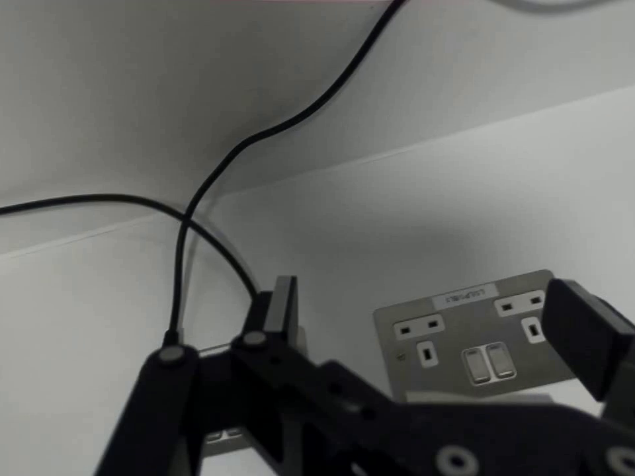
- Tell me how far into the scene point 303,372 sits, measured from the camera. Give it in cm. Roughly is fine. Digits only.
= 10
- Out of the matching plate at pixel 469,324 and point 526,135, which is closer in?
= matching plate at pixel 469,324
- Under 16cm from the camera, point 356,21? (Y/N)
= N
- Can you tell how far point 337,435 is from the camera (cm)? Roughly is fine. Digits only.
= 8
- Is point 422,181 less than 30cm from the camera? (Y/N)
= N
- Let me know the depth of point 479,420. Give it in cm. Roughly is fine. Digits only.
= 8
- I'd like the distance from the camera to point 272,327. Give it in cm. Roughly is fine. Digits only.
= 12
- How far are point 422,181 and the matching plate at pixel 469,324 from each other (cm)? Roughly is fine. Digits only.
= 15
